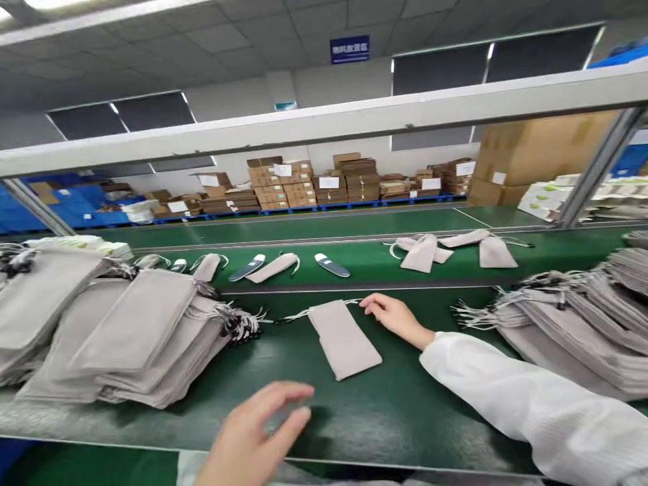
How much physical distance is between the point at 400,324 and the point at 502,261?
44.1 centimetres

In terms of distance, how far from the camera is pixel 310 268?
676mm

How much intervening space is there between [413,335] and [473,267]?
395 mm

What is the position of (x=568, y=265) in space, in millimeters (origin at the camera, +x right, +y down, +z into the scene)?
(705, 88, 596)

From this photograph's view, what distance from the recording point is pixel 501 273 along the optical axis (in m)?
0.577

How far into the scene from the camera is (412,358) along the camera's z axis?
1.163 ft

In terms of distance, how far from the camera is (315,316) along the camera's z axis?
47.3 centimetres

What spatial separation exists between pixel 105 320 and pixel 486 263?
2.781 ft

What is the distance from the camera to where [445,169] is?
401.5 cm

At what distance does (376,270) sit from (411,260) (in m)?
0.112

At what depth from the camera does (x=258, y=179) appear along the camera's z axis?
343.8cm

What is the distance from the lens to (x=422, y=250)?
65.2cm

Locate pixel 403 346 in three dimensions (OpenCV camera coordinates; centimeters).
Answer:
(14.2, 24.6, 37.4)

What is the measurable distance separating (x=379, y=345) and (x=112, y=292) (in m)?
0.478

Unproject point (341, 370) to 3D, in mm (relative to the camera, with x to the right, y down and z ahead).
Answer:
(28, 280, 348)

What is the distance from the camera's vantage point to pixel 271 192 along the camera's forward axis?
11.628 ft

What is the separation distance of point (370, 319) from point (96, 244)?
1.175 metres

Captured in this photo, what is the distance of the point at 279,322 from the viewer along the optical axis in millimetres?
474
